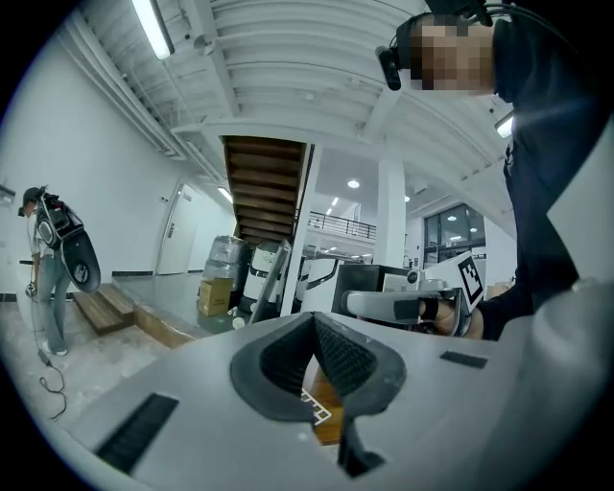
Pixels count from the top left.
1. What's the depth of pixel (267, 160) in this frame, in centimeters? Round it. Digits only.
202
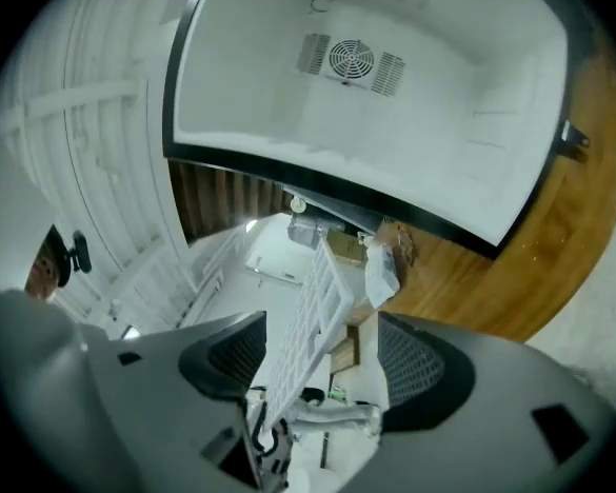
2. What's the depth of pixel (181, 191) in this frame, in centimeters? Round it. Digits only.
168
